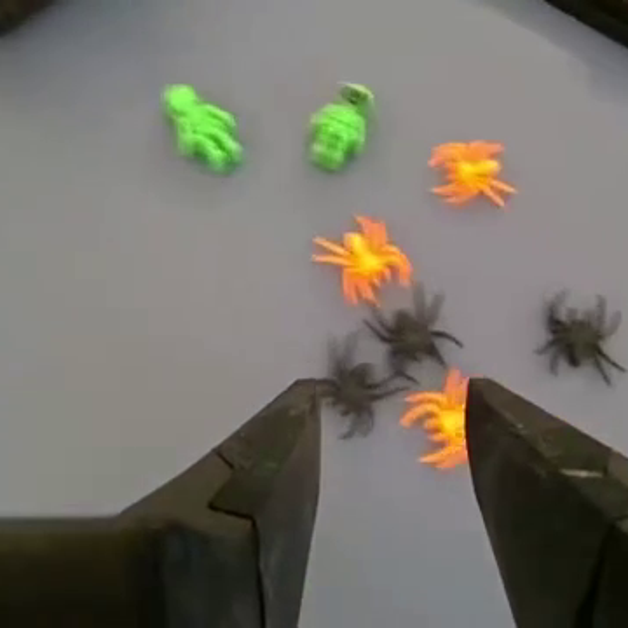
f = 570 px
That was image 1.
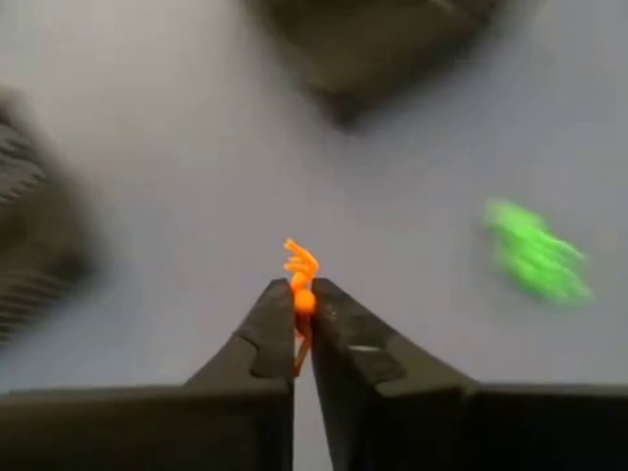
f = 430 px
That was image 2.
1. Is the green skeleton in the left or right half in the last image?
right
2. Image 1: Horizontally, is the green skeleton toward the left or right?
left
